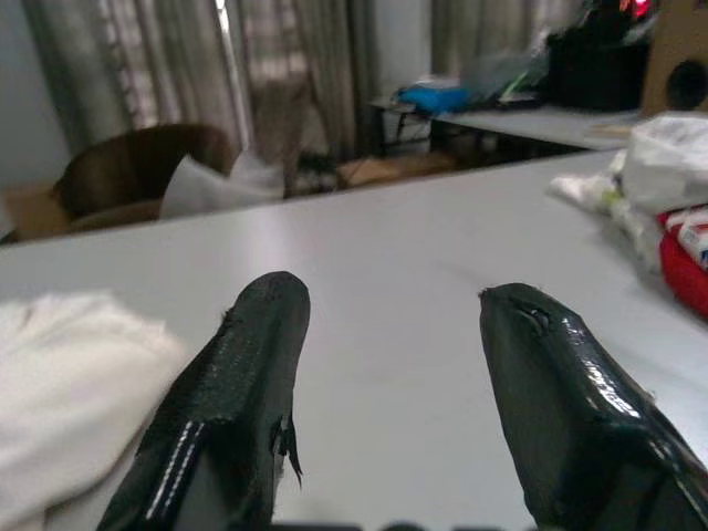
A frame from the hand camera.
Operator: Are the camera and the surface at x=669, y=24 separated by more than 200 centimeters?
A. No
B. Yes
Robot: A
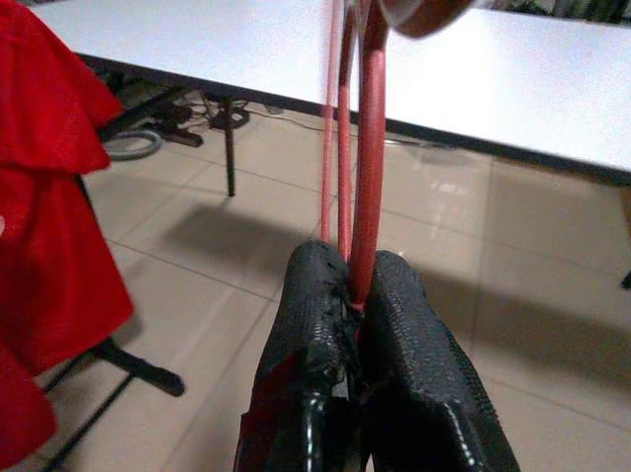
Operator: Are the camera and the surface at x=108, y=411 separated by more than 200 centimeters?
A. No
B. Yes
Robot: A
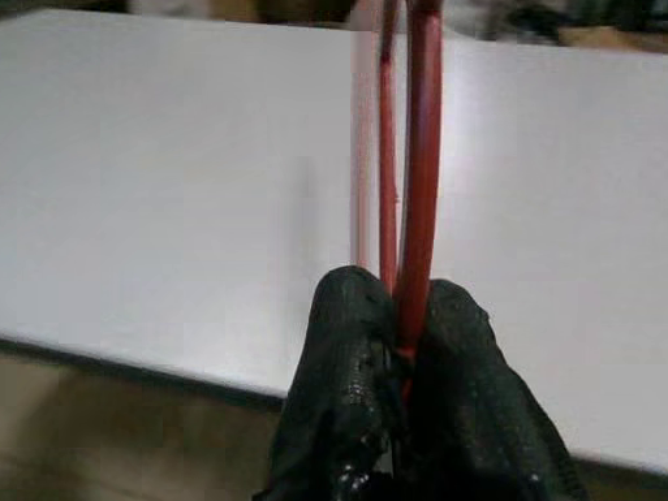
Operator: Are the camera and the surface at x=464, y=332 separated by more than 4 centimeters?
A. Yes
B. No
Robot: A
